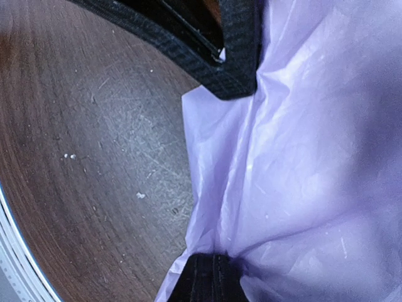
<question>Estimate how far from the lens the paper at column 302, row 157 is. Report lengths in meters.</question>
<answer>Estimated at 0.079 meters.</answer>
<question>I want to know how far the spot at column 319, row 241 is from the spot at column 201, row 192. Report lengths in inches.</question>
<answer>My estimate is 2.2 inches.</answer>
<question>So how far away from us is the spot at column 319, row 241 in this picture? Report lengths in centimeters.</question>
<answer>Its depth is about 7.8 centimeters.</answer>
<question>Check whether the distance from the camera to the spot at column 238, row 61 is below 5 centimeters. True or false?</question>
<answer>False</answer>
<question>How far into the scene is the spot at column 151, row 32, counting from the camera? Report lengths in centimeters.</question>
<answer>5.9 centimeters from the camera.</answer>
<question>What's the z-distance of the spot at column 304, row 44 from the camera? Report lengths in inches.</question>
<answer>2.9 inches from the camera.</answer>
